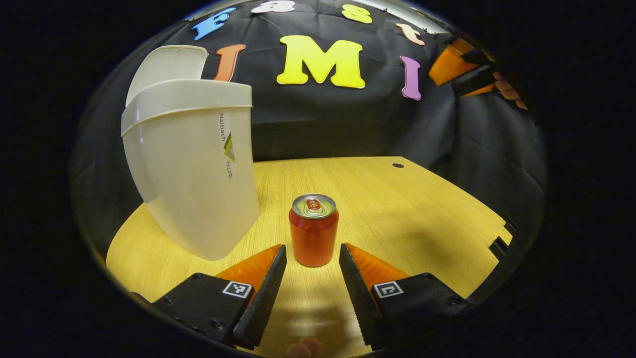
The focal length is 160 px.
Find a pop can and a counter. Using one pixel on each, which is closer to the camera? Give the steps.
Pop can: at (313, 230), depth ≈ 16.1 cm
Counter: at (427, 209), depth ≈ 32.8 cm
Compare the depths: 16.1 < 32.8
Closer: pop can
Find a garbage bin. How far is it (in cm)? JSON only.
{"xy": [191, 163], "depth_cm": 13.1}
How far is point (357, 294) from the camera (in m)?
0.076
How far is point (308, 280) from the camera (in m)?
0.175
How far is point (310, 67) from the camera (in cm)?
43.1
